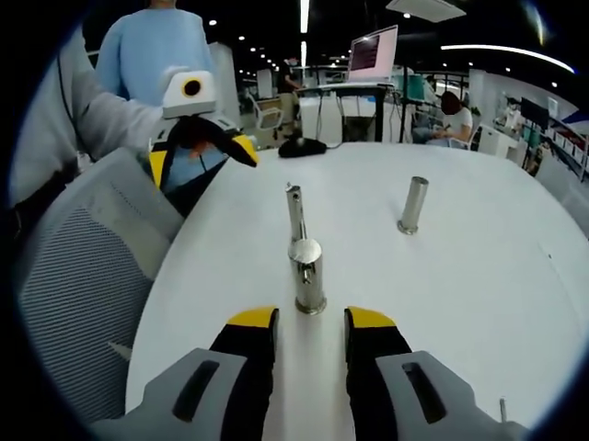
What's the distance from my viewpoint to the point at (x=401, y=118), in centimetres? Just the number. 146.9
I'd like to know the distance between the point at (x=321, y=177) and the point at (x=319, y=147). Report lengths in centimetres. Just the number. 13.1
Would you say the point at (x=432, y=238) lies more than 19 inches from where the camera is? No.
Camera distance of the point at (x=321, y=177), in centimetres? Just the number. 32.4
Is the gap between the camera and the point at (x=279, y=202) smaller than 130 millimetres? No.
